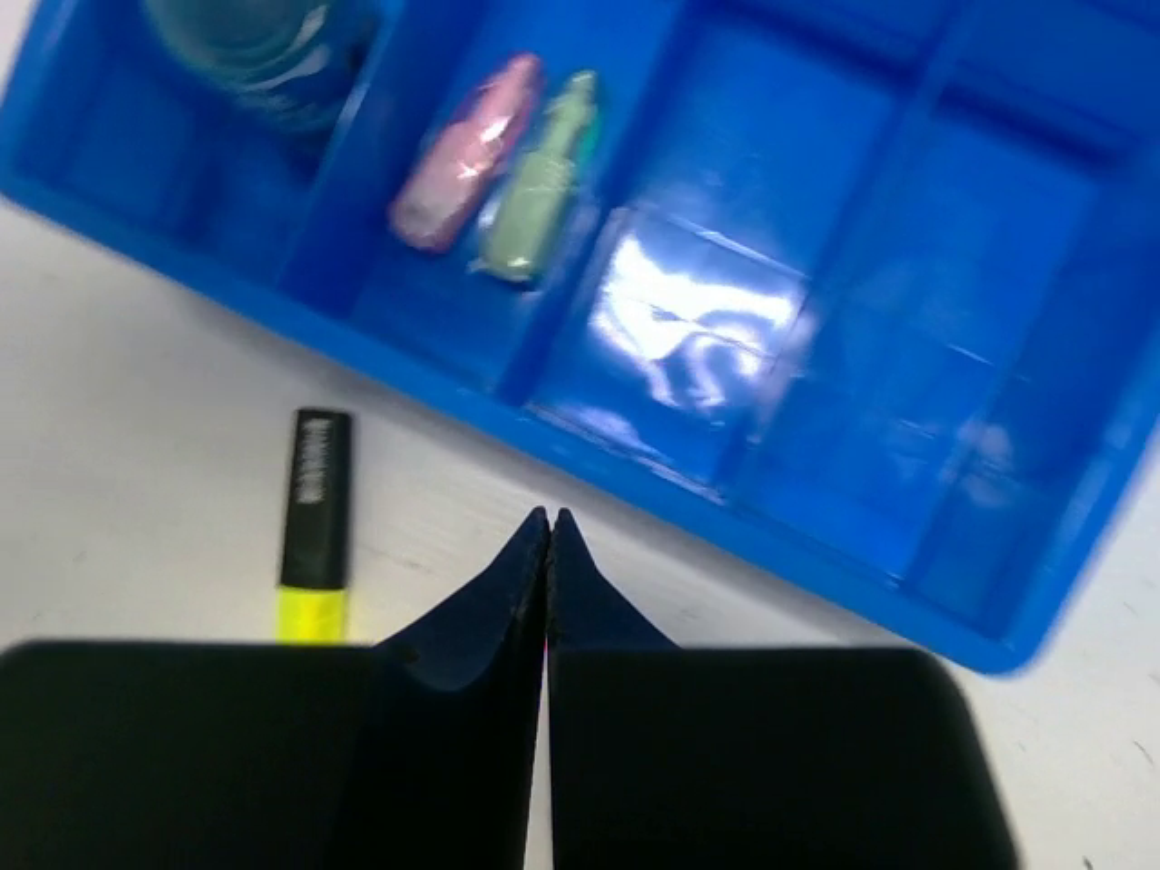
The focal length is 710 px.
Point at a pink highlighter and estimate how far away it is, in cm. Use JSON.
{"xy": [444, 191], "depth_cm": 26.8}
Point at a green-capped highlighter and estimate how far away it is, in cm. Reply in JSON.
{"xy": [517, 245], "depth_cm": 26.5}
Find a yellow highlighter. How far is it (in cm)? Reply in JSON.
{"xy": [312, 584], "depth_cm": 28.1}
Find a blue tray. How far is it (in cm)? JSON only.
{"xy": [836, 325], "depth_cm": 27.3}
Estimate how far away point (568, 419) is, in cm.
28.1
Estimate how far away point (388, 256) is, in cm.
28.5
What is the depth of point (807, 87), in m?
0.269
